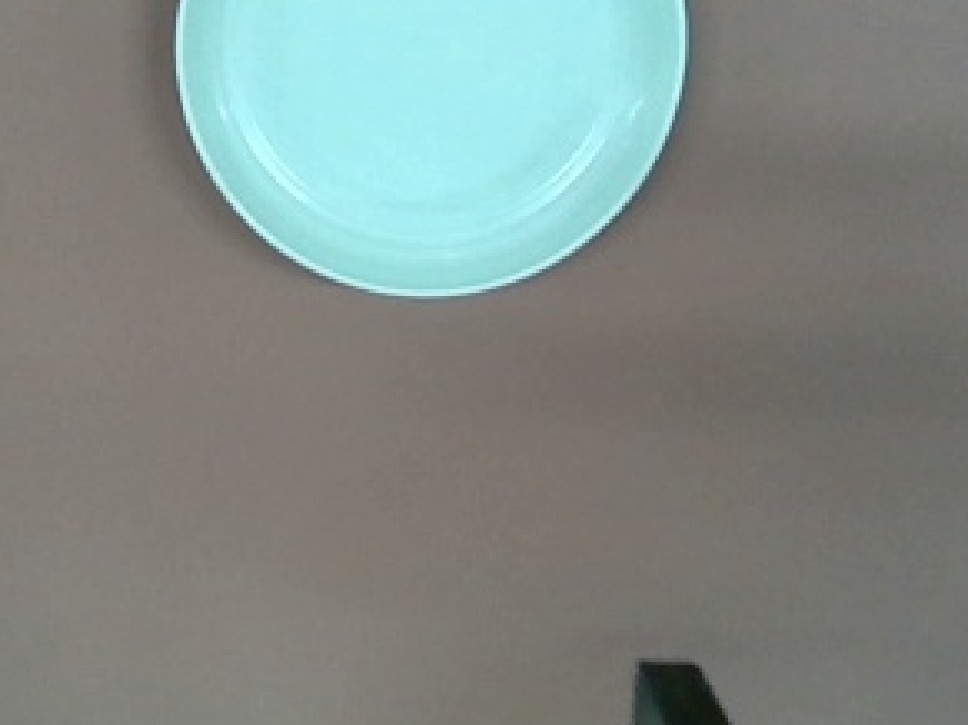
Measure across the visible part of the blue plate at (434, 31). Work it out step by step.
Real size ≈ 19.7 cm
Edge pixels: (177, 41), (686, 41)
Apparent size = 686 − 177 = 509 px
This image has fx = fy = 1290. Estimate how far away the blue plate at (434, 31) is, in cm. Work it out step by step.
Distance = focal length × real size ÷ apparent size = 1290 × 19.7 ÷ 509 = 49.9 cm
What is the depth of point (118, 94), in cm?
52.9
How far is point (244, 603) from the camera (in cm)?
59.9
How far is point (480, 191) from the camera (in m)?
0.54
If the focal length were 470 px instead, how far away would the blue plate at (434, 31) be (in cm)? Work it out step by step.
Distance = focal length × real size ÷ apparent size = 470 × 19.7 ÷ 509 = 18.2 cm
